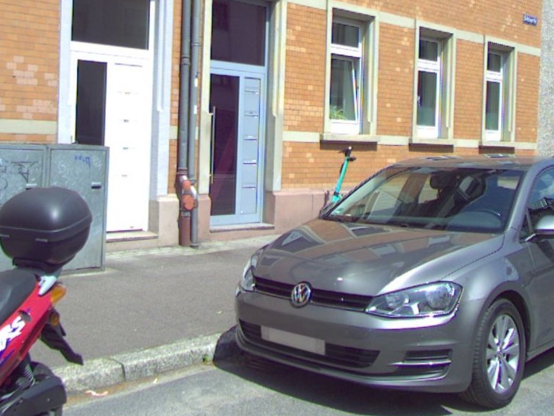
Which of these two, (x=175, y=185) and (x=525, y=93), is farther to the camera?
(x=525, y=93)

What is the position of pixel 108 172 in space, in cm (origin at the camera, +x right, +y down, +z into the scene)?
(-206, -41, 860)

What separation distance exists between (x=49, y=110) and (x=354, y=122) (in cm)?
572

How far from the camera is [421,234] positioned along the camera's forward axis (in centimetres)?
476

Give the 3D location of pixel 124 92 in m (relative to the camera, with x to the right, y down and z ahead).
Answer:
(-1.88, -1.37, 8.69)

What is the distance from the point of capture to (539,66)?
1627 cm

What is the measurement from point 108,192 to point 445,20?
27.6 feet

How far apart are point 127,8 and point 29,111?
2521mm

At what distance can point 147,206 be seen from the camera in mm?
9063

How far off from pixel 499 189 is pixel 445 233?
1980mm

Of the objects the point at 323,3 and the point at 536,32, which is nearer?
the point at 323,3

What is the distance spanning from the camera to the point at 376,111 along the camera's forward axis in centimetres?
1214

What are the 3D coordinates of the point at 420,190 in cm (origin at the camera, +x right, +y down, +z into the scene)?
(125, -16, 671)

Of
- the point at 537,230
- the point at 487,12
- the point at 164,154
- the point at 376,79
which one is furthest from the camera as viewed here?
the point at 487,12

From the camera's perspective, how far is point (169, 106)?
8975mm

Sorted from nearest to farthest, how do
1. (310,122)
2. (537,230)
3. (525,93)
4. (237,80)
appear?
(537,230) < (237,80) < (310,122) < (525,93)

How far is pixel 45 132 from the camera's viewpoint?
25.6ft

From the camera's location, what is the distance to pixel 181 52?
901 cm

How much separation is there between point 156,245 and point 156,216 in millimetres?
340

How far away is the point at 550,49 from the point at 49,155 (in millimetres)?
13013

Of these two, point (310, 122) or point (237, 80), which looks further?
point (310, 122)

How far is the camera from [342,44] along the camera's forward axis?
11.7 meters

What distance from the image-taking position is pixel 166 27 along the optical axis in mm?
8797
